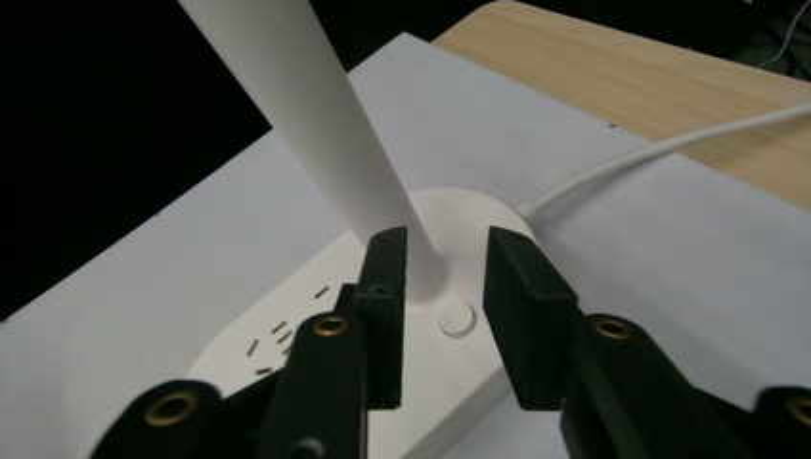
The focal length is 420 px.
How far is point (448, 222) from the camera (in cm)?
19.1
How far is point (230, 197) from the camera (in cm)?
31.0
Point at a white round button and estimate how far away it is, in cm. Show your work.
Pixel: (456, 318)
Edge pixels: (438, 319), (475, 319)
Apparent size = 475 - 438 = 37 px
True size: about 1.4 cm
Distance = focal length * true size / apparent size = 420 * 1.4 / 37 = 15.9 cm
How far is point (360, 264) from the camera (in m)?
0.194
